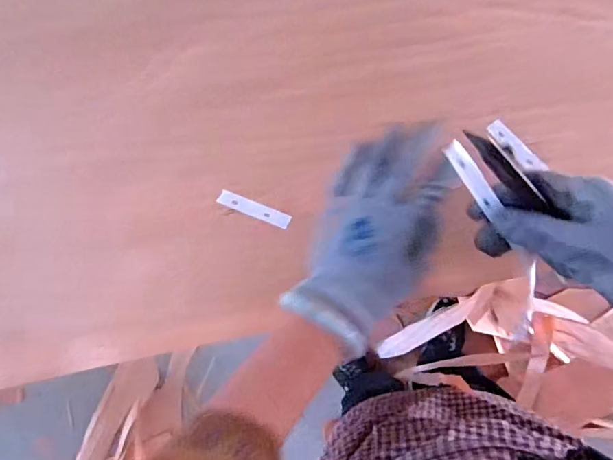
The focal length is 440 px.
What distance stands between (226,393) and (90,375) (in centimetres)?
117.3

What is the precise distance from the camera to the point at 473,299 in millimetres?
1055

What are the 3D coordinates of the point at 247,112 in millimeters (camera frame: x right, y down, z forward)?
(-56, -112, 423)

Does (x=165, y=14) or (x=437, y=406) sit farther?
(x=437, y=406)

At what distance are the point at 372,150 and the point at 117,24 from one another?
0.296 m

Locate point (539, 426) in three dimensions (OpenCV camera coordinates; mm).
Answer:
(297, 250, 565)

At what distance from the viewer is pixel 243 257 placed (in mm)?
405

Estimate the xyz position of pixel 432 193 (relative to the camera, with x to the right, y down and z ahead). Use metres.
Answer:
(0.096, -0.028, 0.339)

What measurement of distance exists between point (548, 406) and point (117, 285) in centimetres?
104.6

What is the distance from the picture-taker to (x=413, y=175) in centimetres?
34.6

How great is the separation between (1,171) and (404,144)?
0.393 m

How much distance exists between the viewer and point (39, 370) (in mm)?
427

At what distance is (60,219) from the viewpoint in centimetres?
44.0

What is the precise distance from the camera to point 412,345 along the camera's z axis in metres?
1.093

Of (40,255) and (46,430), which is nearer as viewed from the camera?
(40,255)

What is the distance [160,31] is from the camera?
17.31 inches

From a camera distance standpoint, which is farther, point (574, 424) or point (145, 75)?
point (574, 424)

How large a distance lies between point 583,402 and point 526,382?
13.6 centimetres

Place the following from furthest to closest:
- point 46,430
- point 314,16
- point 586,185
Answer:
point 46,430 → point 314,16 → point 586,185

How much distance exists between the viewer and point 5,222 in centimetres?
44.6

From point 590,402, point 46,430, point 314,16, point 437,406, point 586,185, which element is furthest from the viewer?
point 46,430

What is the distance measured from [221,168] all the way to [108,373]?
1.110 metres

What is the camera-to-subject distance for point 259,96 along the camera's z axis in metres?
0.424
